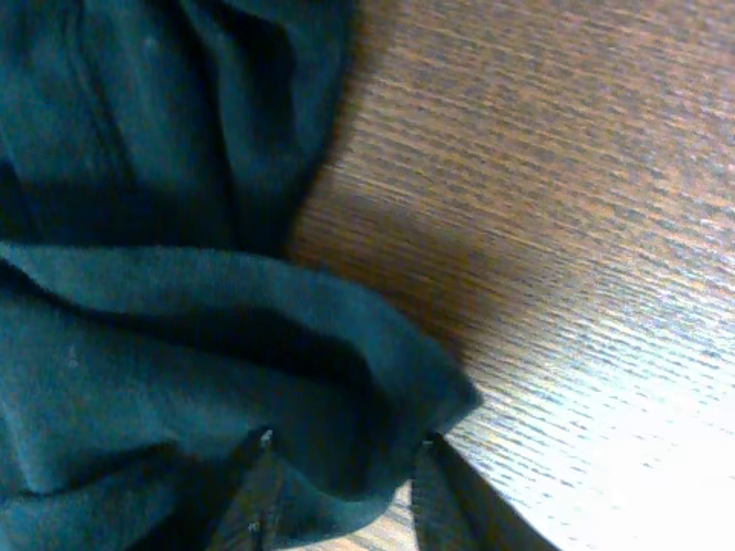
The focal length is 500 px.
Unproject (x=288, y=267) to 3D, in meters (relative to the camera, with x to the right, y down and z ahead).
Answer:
(-0.015, -0.002, 0.096)

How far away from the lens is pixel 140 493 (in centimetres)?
10.0

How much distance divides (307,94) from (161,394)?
0.07 meters

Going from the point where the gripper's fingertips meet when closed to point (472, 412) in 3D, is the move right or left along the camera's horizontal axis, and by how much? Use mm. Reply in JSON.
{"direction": "right", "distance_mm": 28}

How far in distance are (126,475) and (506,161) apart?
10.0cm

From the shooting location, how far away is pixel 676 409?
101 mm

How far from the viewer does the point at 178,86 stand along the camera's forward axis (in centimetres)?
9.5

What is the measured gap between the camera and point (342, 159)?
0.350ft

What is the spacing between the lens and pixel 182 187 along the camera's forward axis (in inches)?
3.92

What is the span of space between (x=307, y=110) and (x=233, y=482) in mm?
70

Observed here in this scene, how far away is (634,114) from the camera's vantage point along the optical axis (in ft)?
0.30

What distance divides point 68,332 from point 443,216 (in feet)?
0.26

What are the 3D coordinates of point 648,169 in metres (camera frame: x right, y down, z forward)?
(0.052, -0.020, 0.094)

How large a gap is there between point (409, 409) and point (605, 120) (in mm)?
66

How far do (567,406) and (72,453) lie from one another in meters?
0.10

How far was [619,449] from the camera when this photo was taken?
105 mm

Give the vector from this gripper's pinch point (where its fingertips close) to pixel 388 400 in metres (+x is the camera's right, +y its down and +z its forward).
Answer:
(0.009, -0.010, 0.004)

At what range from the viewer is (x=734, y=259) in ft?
0.31

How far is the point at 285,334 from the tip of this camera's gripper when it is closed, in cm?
2.6

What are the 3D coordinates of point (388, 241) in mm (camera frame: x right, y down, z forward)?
(4, -7, 108)

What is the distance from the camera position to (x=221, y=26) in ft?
0.31
